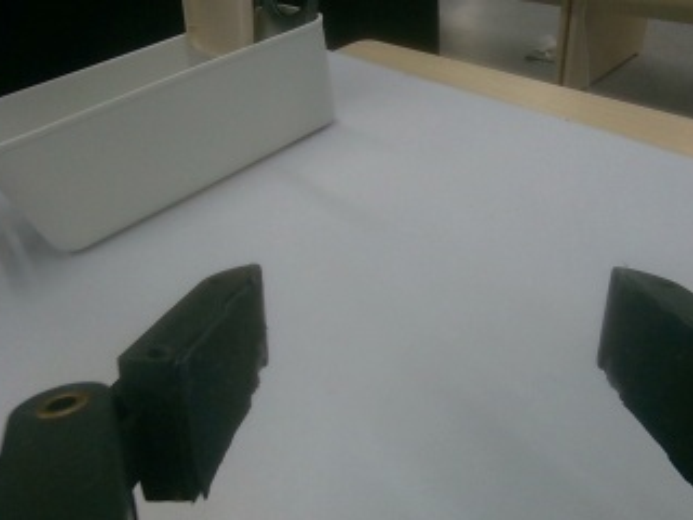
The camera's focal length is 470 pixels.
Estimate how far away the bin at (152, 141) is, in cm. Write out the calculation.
Actual span ≈ 26.4 cm
Edges: (1, 191), (322, 29)
Apparent span = sqrt((322 - 1)^2 + (191 - 29)^2) = 360 px
Distance from the camera = focal length * actual span / apparent span = 470 * 26.4 / 360 = 34.5 cm
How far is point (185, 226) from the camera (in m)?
0.36
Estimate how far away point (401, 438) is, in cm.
21.7
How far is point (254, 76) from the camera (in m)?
0.38
